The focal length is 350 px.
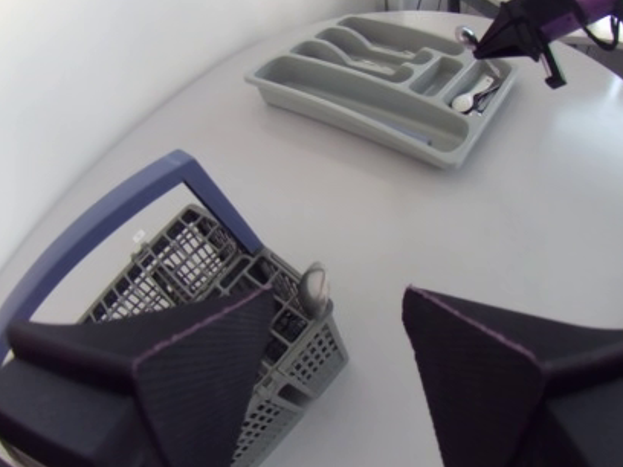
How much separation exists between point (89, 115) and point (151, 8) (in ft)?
0.787

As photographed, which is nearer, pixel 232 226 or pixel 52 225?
pixel 232 226

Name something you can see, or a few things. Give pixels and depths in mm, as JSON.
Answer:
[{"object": "blue handle", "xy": [165, 188], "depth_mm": 150}, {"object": "basket", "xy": [193, 270], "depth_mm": 227}]

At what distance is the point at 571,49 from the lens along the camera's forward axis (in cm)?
51.1

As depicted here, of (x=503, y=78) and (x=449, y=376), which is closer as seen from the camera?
(x=449, y=376)

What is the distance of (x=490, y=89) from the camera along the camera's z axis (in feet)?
1.458

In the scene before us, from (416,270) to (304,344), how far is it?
17.7 cm

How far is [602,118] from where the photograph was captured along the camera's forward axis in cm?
38.2

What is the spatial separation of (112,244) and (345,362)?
35.8cm

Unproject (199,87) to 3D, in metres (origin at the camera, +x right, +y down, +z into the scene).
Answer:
(-0.237, -0.296, 0.645)

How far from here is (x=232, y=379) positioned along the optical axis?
0.077 metres

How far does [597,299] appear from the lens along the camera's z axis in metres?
0.251

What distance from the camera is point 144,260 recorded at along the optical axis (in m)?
0.241

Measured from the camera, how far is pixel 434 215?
353 mm

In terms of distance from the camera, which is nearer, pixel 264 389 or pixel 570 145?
pixel 264 389

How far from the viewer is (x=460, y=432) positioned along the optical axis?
6.5 cm

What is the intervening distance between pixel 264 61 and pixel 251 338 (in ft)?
1.759

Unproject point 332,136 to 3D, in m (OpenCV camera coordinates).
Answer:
(0.028, -0.133, 0.463)
